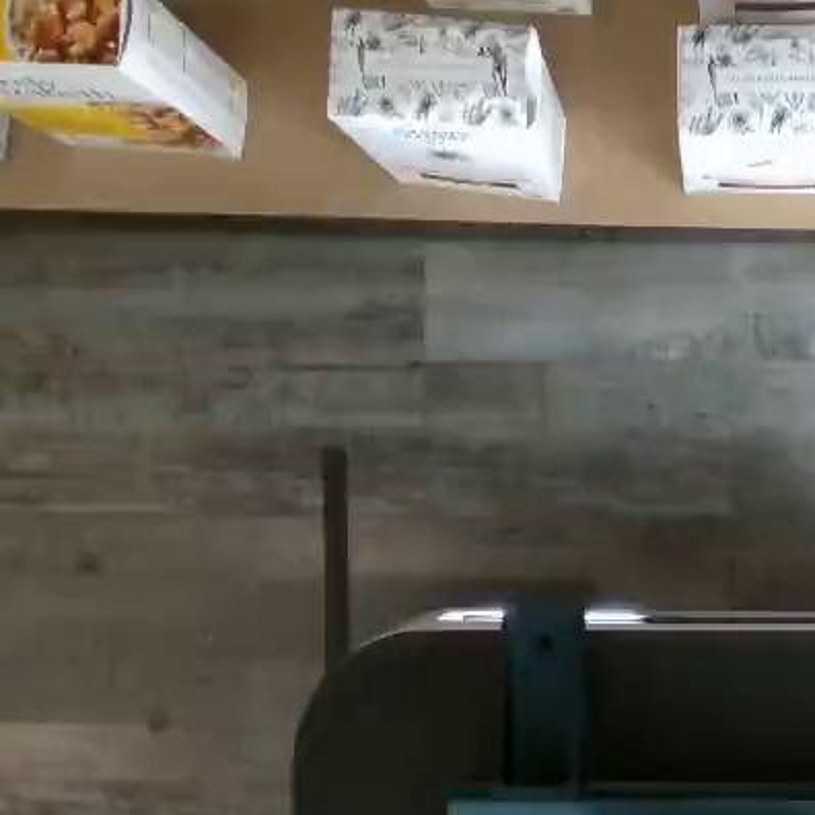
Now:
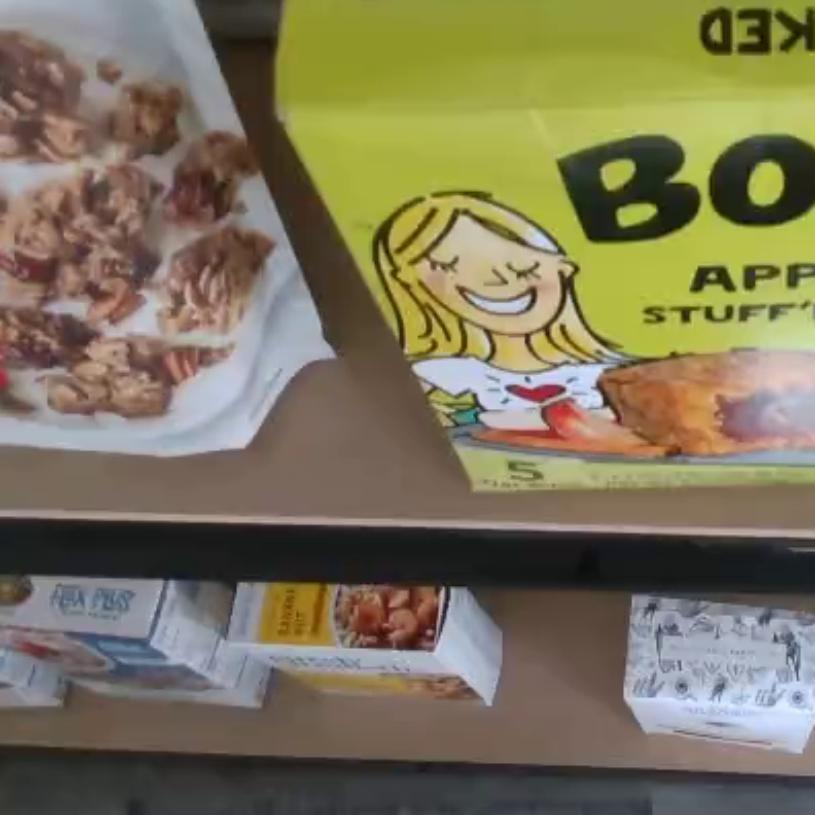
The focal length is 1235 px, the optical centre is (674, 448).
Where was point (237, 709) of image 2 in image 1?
out of view
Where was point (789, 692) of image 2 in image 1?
[497, 108]
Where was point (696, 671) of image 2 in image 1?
[401, 88]
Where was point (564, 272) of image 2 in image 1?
out of view
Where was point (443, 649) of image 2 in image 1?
[134, 65]
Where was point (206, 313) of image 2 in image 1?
out of view
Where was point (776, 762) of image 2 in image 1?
[534, 210]
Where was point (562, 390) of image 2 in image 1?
out of view
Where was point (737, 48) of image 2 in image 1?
out of view
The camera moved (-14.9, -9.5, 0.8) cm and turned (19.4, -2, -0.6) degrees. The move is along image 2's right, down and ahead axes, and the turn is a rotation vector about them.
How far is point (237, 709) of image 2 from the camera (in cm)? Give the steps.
In image 1: out of view, so can't triangulate
Estimated depth ≈ 95.7 cm
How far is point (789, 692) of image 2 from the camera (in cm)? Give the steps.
In image 1: (497, 108)
Lens distortion: small
Corrected for the turn = (497, 108) rotated by (-19.4, 2, 0.6) degrees = (548, 534)
Parallax in x = 548 − 789 = -241 px
Pixels from centre = 548 − 674 = -126 px
Depth = (focal length × move right − pixels from centre × move ahead) / parallax = (1235 × (-14.9) − (-126) × 0.8) / (-241) = (-18401.5 − (-100.8)) / (-241) = -18300.7 / (-241) = 75.9 cm
